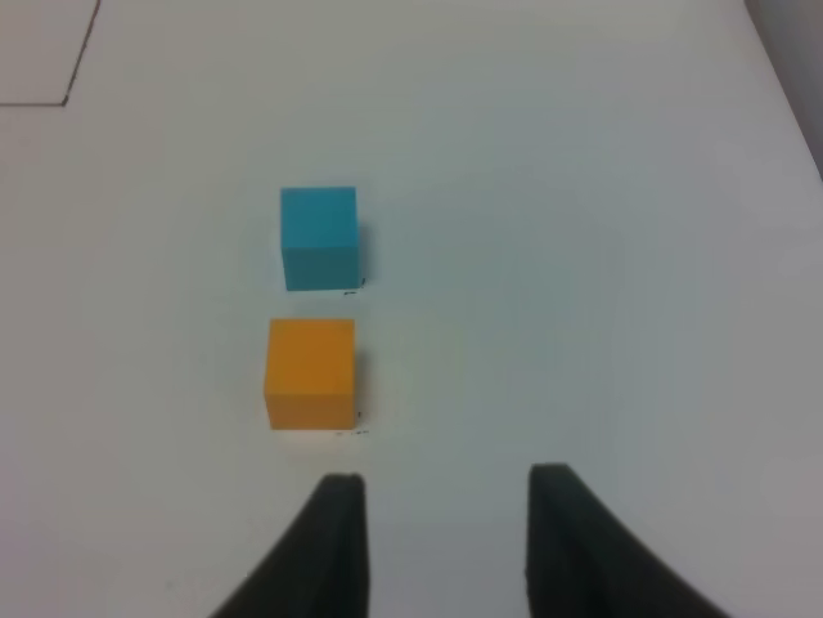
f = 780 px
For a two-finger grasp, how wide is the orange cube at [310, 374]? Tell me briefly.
It measures about 4.1 cm.

